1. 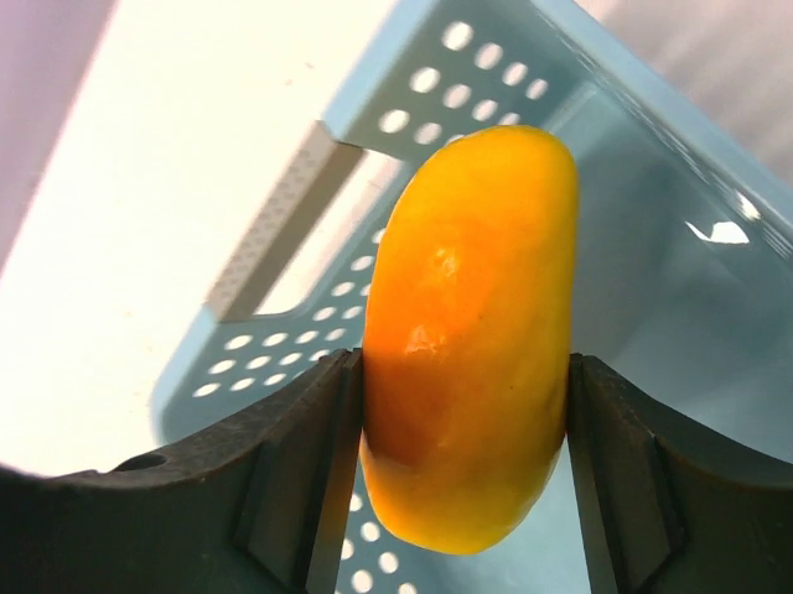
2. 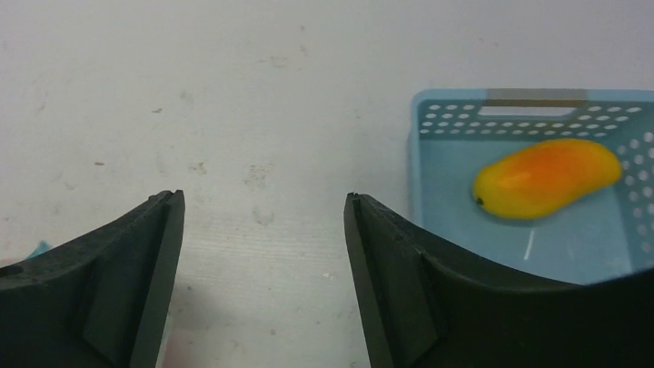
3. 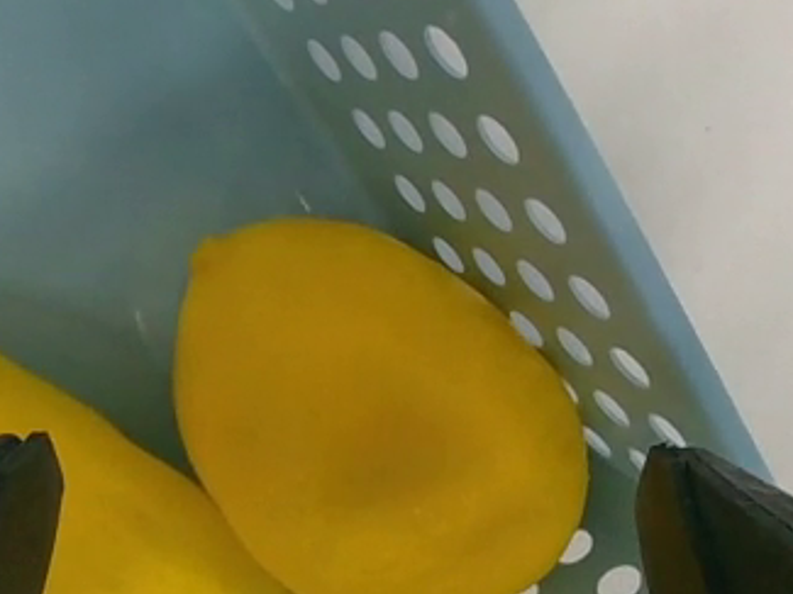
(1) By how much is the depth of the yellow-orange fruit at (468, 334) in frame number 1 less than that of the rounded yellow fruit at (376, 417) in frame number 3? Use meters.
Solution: 0.054
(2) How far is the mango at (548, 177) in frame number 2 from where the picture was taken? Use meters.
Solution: 0.335
